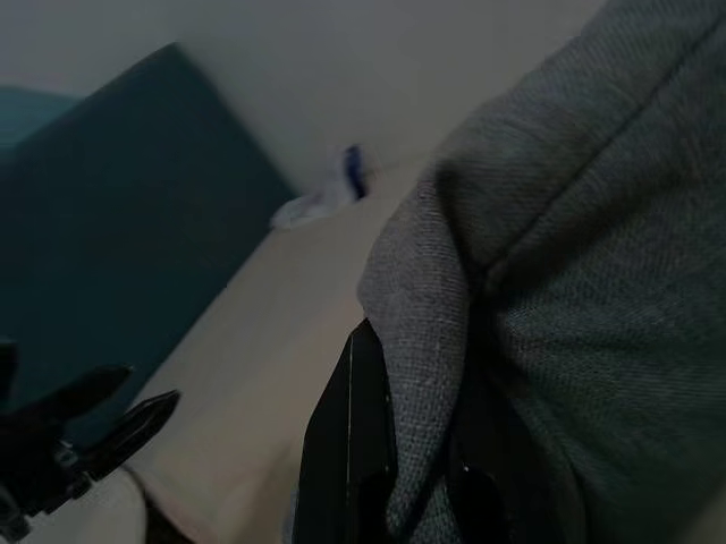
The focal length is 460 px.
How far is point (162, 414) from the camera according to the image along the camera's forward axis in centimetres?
33.2

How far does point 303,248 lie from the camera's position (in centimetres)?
85.5

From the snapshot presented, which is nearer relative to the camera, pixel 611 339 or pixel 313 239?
pixel 611 339

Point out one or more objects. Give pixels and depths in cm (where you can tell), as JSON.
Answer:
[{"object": "grey fabric", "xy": [566, 283], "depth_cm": 8.4}, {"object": "dark teal panel", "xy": [114, 215]}]

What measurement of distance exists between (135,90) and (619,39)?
0.99 meters

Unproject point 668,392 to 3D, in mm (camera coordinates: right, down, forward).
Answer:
(57, 24, 86)

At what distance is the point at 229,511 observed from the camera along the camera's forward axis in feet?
1.45

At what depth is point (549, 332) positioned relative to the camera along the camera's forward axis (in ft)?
0.28

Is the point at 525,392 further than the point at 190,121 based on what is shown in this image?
No

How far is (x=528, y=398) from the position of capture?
0.292ft

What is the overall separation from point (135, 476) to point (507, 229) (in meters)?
0.61

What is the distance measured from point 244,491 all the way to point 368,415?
0.45m

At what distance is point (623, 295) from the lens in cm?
8.1

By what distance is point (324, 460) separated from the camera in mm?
66

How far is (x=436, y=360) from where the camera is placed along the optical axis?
2.78 inches

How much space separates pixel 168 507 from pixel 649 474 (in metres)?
0.52

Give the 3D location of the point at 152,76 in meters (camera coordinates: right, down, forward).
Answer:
(-0.419, -0.378, 0.910)

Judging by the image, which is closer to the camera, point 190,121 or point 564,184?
point 564,184
